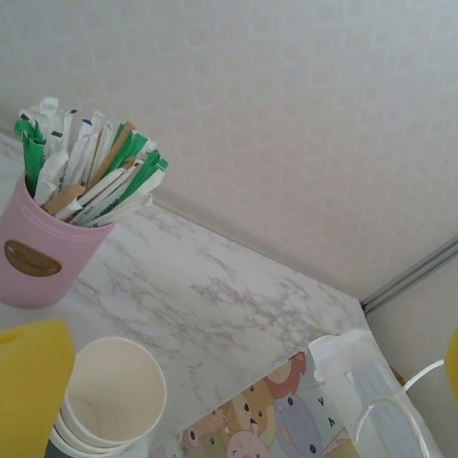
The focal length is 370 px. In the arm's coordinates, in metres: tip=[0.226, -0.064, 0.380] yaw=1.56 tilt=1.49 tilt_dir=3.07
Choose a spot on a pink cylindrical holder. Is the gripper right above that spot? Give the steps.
Pink cylindrical holder: pixel (35, 253)
Where the gripper would land: below the picture
Gap right in the picture ≈ -0.076 m
Gap up in the picture ≈ 0.228 m
Picture right, in the arm's axes = (cos(yaw), sin(yaw)) = (cos(1.56), sin(1.56)) = (0.011, 1.000)
Picture up, in the arm's axes = (-sin(yaw), cos(yaw)) = (-1.000, 0.011)
Move = gap right × picture right + gap up × picture up = -0.076 × (0.011, 1.000) + 0.228 × (-1.000, 0.011) = (-0.229, -0.073) m
Goal = tip + move = (0.226, -0.064) + (-0.229, -0.073) = (-0.003, -0.137) m
Distance to move = √((-0.229)² + (-0.073)²) = 0.240 m
Lined up (within 0.02 m)? 0.240 ≥ 0.02, so no
